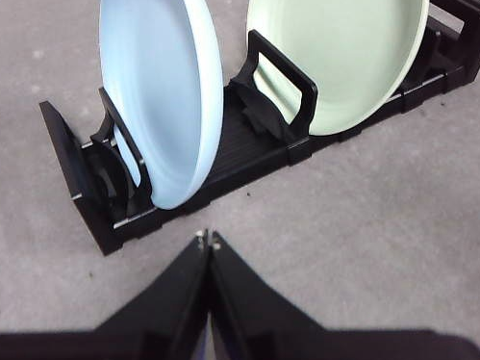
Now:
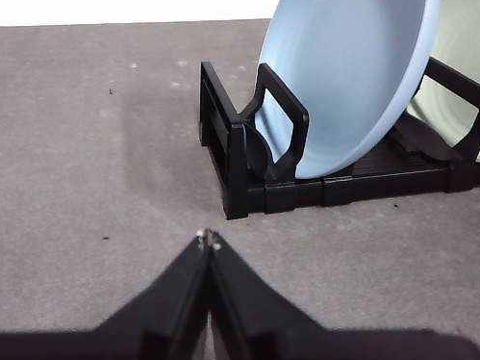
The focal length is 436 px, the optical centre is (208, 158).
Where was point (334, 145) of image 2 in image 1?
[178, 169]
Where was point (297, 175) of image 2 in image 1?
[155, 202]
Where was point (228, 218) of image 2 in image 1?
[105, 254]
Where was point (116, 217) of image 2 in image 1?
[3, 284]
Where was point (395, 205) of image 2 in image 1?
[248, 194]
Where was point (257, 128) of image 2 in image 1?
[117, 144]
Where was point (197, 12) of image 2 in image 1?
out of view
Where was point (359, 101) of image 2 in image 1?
[188, 128]
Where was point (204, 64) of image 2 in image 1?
[42, 105]
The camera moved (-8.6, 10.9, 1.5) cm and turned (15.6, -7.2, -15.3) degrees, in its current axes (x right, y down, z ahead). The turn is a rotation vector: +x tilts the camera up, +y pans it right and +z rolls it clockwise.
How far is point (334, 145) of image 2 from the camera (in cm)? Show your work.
In image 1: (178, 169)
Lens distortion: small
With the camera's turn undone = (178, 169) rotated by (-15.6, 7.2, 15.3) degrees = (214, 289)
Parallax in y = 289 - 145 = 144 px
Pixels from centre = 289 - 158 = 131 px
Depth = (focal length × move down - pixels from centre × move ahead) / parallax = (436 × 10.9 - 131 × 1.5) / 144 = (4752.4 - 196.5) / 144 = 4555.9 / 144 = 31.6 cm
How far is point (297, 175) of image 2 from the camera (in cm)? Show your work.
In image 1: (155, 202)
Lens distortion: small
With the camera's turn undone = (155, 202) rotated by (-15.6, 7.2, 15.3) degrees = (181, 317)
Parallax in y = 317 - 175 = 142 px
Pixels from centre = 317 - 158 = 159 px
Depth = (focal length × move down - pixels from centre × move ahead) / parallax = (436 × 10.9 - 159 × 1.5) / 142 = (4752.4 - 238.5) / 142 = 4513.9 / 142 = 31.8 cm
